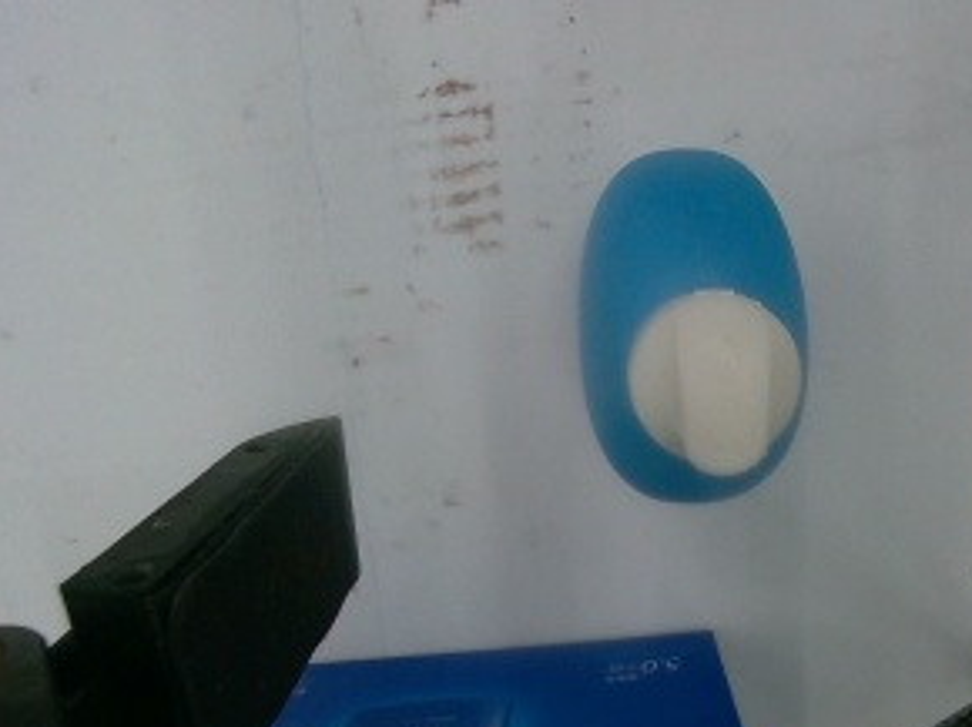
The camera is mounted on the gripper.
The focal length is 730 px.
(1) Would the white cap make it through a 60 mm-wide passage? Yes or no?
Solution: Yes.
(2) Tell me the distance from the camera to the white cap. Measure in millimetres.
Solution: 130 mm.
